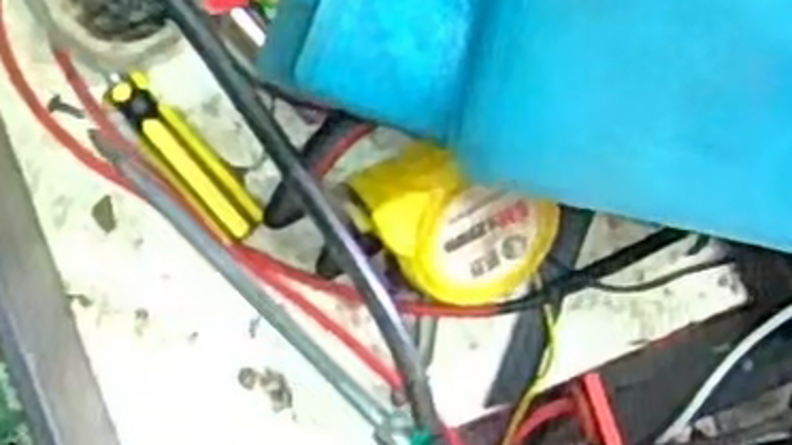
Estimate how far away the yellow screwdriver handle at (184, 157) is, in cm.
56.8
